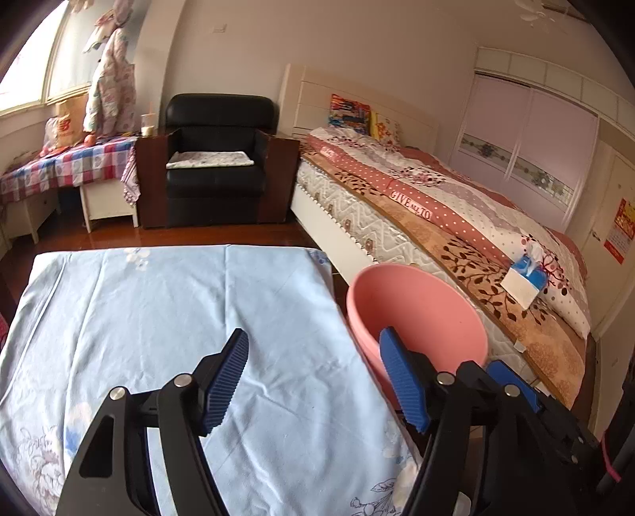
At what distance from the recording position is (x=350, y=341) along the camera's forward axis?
0.275 meters

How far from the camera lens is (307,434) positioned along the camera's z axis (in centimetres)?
18.8

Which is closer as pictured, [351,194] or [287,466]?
[287,466]

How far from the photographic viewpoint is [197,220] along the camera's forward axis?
126.0cm

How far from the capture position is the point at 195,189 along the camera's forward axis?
3.714 feet

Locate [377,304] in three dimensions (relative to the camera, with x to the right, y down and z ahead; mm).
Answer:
(105, 59, 409)

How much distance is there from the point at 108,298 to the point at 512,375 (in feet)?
1.469

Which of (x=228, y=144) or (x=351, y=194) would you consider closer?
(x=351, y=194)

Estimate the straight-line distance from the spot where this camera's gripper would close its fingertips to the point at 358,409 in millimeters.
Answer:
143

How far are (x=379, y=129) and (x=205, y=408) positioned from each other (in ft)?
7.353

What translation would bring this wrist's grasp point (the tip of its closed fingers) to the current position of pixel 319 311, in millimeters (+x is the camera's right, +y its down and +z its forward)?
(5, 20, 186)

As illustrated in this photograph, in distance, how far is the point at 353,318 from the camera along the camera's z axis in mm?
277

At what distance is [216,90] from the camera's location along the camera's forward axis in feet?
4.485

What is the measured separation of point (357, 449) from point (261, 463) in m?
0.089

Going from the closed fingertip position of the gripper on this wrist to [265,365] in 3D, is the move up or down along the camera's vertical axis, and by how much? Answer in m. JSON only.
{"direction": "down", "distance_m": 0.066}

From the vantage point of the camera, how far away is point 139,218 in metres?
1.168

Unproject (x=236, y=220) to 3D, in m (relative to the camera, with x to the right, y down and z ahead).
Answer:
(-0.467, -0.287, 1.374)

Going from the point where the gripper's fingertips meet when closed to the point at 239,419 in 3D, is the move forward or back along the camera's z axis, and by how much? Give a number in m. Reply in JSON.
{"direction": "forward", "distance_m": 0.055}

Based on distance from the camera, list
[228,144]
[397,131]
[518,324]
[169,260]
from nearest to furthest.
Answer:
[169,260] < [518,324] < [228,144] < [397,131]

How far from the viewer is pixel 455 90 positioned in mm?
1997

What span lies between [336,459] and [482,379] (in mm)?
145

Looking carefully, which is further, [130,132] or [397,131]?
[397,131]

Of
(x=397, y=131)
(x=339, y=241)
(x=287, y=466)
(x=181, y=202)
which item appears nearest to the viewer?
(x=287, y=466)

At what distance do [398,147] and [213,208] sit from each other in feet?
5.084

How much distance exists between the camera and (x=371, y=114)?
5.847ft

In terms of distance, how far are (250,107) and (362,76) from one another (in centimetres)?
105.3

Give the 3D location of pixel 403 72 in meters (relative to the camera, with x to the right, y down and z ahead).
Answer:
(0.857, -1.941, 1.711)
